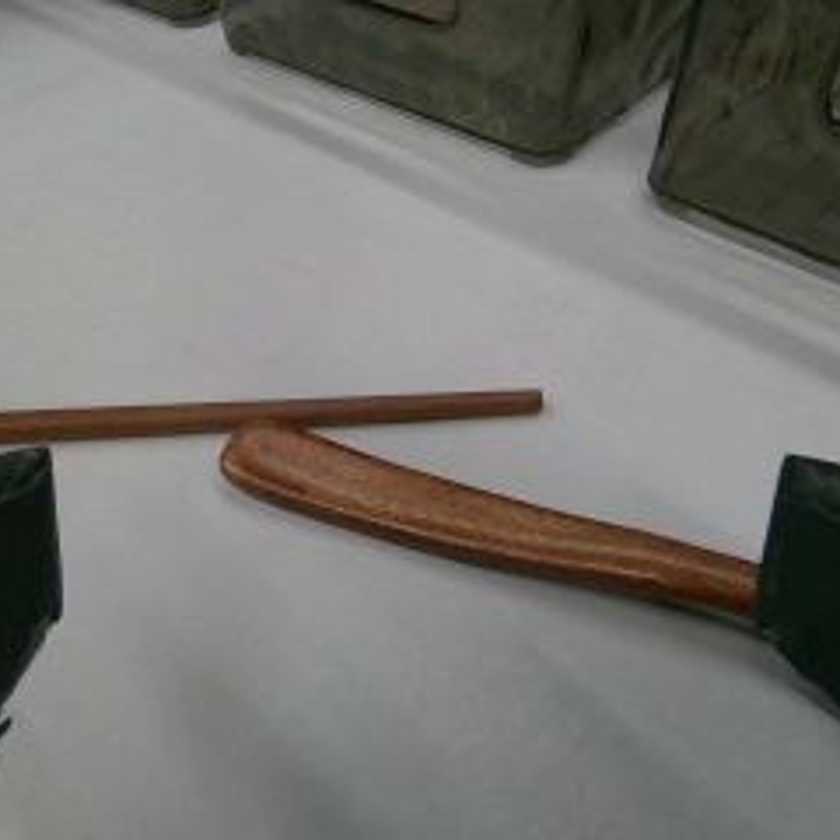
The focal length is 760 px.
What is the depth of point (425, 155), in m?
0.226
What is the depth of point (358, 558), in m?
0.141
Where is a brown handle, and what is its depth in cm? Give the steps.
Location: (435, 516)
Opposite edges: (478, 562), (497, 498)
Span in pixels = √((497 - 478)² + (562 - 498)²) = 67 px
Actual span ≈ 1.2 cm
Depth = focal length · actual span / span in pixels = 760 · 1.2 / 67 = 13.6 cm
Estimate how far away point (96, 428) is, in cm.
16.8
